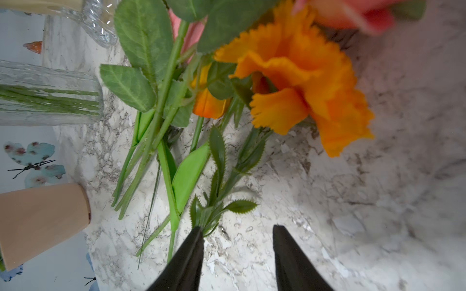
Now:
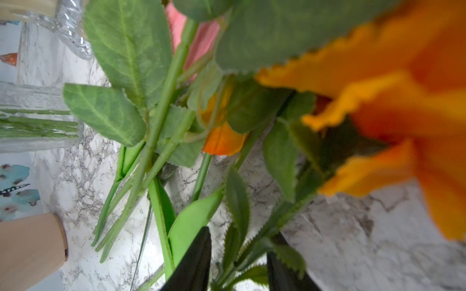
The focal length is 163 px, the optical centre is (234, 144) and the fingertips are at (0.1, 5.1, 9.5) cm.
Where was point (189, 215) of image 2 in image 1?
[187, 165]
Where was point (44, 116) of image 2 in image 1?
[73, 96]
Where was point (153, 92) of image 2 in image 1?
[160, 71]
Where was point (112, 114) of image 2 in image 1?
[132, 86]
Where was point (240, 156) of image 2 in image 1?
[222, 120]
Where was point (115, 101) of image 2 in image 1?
[135, 77]
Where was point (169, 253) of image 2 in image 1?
[172, 197]
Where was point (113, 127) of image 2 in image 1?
[133, 96]
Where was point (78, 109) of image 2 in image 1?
[109, 82]
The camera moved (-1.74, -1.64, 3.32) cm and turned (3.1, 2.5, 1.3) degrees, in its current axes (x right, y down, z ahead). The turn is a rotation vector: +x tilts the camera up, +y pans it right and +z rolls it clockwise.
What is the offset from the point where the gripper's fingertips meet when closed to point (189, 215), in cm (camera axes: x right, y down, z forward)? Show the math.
Same point in image 1: (187, 165)
Lens distortion: small
Corrected for the turn = (187, 165) rotated by (-3.1, -2.5, -1.3) degrees = (179, 176)
Disparity in y = 176 - 215 = -39 px
Pixels from centre = 176 - 144 = 32 px
Depth = (focal length × move down - pixels from centre × move ahead) / disparity = (163 × (-1.64) - 32 × 3.32) / (-39) = (-267.32 - 106.24) / (-39) = -373.56 / (-39) = 9.6 cm
Right of the camera ≈ -2.6 cm
Down from the camera ≈ 3.9 cm
From the fingertips = (right, down, depth) - fingertips = (-2.6, 3.9, 9.6) - (0.1, 5.1, 9.5) = (-2.7, -1.2, 0.1) cm
Between the fingers? maybe
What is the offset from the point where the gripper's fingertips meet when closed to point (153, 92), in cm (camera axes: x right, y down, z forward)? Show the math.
Same point in image 1: (160, 71)
Lens distortion: small, but non-square pixels can throw off triangulation
Depth by eye ≈ 8.1 cm
Right of the camera ≈ -4.0 cm
Down from the camera ≈ -2.4 cm
From the fingertips = (right, down, depth) - fingertips = (-4.0, -2.4, 8.1) - (0.1, 5.1, 9.5) = (-4.1, -7.5, -1.4) cm
Between the fingers? no
